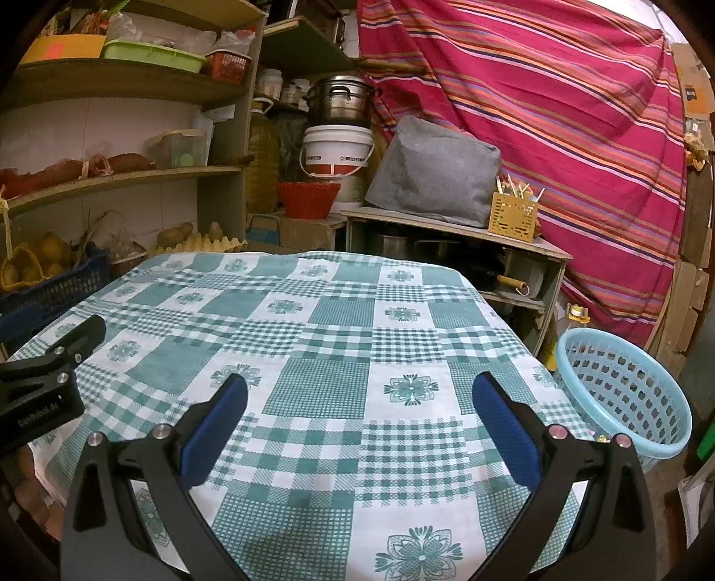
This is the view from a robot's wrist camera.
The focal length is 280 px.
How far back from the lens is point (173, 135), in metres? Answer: 0.553
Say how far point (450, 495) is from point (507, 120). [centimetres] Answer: 125.6
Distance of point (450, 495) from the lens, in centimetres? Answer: 13.3
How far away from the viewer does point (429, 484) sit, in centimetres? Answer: 14.3
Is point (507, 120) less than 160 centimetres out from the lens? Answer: yes
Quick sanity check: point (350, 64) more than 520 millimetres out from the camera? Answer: yes
